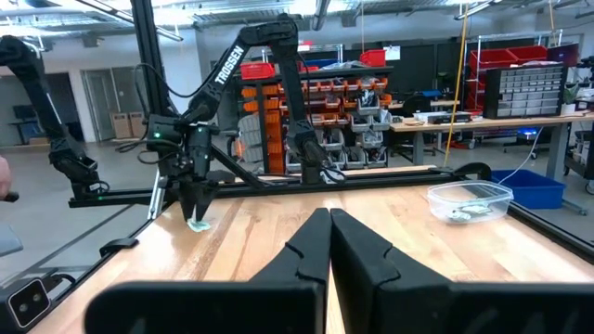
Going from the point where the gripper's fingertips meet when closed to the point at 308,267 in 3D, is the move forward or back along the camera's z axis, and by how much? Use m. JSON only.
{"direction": "back", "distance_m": 0.046}

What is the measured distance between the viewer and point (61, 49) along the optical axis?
15.840 ft

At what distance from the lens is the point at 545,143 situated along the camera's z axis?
353.0 centimetres

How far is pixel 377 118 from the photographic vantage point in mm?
2300

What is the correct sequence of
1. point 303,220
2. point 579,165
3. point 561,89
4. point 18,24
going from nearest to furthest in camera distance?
point 303,220, point 561,89, point 579,165, point 18,24

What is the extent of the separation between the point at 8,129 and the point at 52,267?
385.8 cm

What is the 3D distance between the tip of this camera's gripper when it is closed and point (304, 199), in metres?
0.616

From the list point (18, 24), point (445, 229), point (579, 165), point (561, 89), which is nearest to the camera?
point (445, 229)

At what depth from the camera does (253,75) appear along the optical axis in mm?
2614

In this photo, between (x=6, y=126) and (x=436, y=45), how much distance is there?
261.88 inches

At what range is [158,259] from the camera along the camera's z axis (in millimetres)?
492

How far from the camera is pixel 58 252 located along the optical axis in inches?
92.40

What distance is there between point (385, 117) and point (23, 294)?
88.16 inches

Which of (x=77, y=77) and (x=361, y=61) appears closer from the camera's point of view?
(x=361, y=61)

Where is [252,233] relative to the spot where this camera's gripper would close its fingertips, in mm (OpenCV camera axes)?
(-96, 103, 454)

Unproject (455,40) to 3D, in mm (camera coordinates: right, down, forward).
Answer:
(2257, -1849, 4289)

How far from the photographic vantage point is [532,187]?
2378 mm

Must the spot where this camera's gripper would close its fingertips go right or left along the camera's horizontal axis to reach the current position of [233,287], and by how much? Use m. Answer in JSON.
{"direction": "left", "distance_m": 0.018}

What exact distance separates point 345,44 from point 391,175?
441.2cm

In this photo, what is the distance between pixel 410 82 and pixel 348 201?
13.907ft

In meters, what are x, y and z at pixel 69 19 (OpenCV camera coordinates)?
(-3.549, -2.316, 4.596)

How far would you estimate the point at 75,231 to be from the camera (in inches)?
109.66

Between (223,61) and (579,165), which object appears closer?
(223,61)

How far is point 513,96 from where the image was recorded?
222.0 cm

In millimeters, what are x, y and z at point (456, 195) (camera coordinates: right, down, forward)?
(337, 57, 638)

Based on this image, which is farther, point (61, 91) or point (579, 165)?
point (61, 91)

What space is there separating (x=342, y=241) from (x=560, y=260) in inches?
19.44
